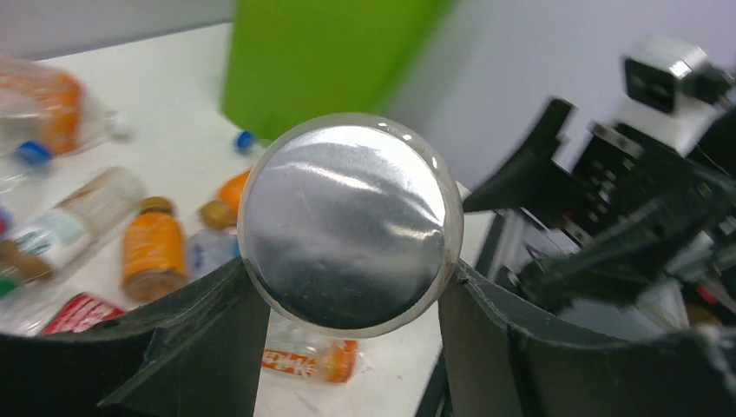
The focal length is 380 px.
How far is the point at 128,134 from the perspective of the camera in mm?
517

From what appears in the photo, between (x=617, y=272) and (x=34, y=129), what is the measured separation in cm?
57.4

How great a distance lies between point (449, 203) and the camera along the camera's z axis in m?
0.110

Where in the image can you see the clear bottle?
(347, 221)

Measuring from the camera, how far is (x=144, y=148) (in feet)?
1.693

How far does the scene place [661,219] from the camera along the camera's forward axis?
0.233m

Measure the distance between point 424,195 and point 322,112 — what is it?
45.3cm

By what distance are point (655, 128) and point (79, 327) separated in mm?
477

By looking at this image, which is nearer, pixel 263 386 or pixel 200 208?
pixel 263 386

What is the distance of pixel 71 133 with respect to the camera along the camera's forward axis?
0.438 meters

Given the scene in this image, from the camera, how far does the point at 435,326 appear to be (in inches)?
22.00

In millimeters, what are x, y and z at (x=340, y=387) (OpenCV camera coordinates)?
(-30, 205, 441)

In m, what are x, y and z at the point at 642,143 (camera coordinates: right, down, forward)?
(0.197, -0.049, 0.263)

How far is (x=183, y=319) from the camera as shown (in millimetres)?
78

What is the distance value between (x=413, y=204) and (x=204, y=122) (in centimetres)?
57.3

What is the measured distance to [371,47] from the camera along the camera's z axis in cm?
44.4

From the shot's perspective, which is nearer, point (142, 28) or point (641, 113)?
point (641, 113)

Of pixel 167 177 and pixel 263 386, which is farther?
pixel 167 177
